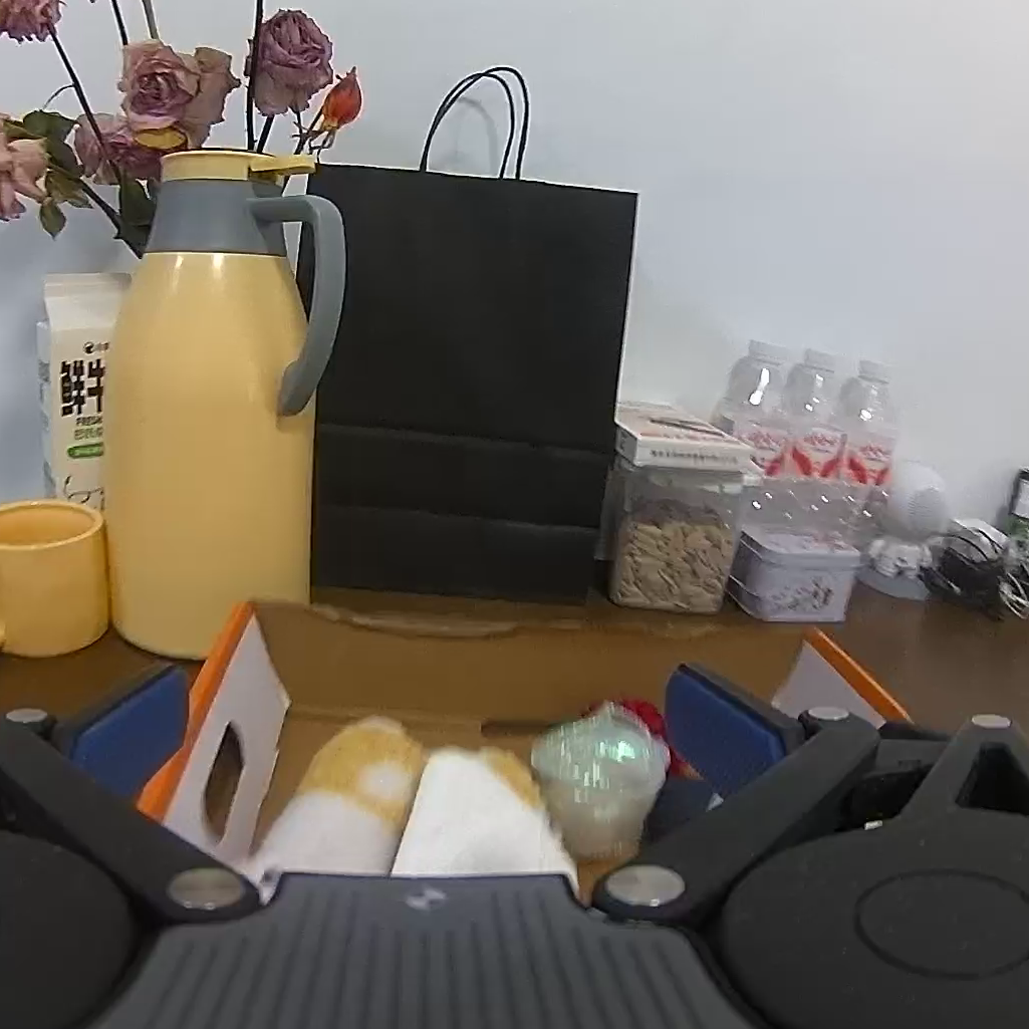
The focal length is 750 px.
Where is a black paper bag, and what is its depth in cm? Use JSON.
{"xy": [469, 388], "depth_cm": 56.3}
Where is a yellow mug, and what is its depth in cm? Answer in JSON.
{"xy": [33, 573], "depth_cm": 41.0}
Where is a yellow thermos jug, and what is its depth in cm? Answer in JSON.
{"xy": [218, 364], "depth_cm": 41.2}
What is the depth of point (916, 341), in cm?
65.4
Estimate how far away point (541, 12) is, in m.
0.58
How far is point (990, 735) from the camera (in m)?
0.08
